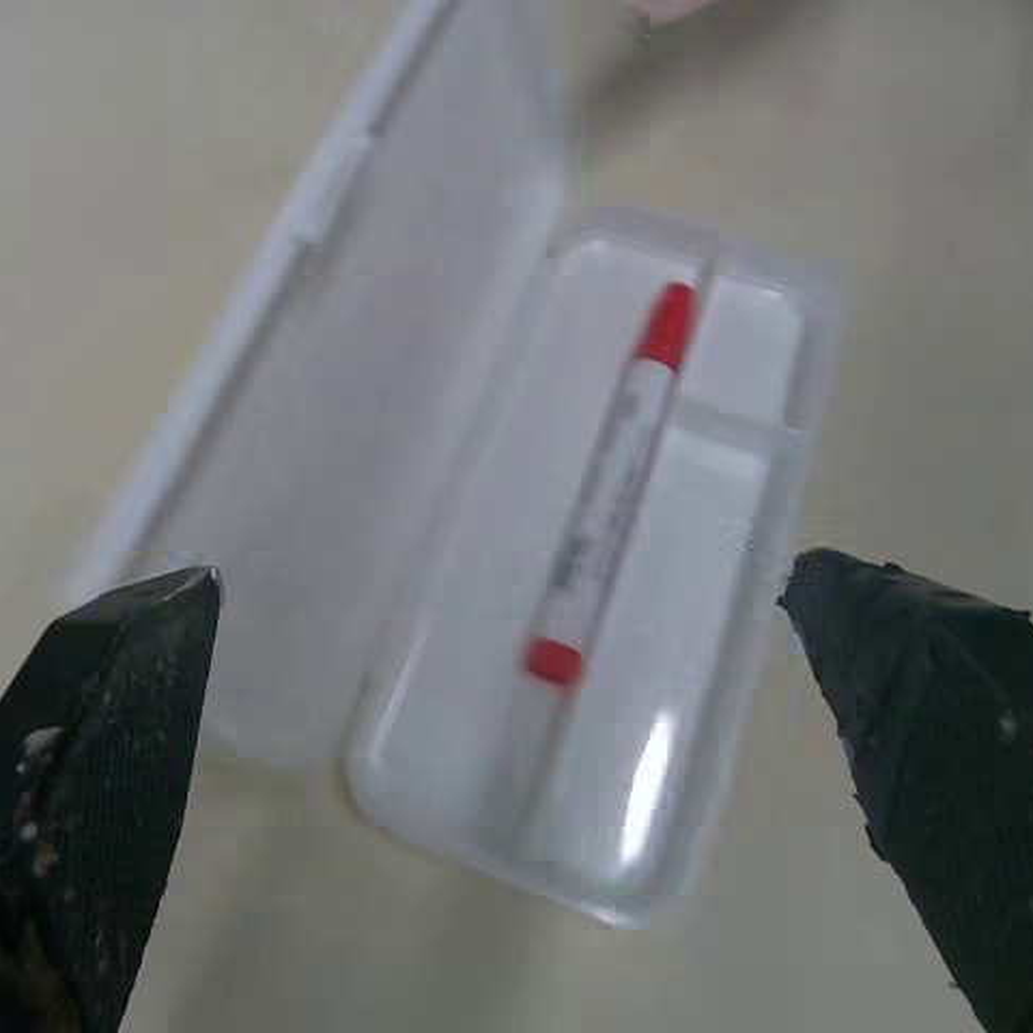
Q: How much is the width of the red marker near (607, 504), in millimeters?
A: around 16 millimeters
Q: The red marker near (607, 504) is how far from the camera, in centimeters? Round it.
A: around 22 centimeters
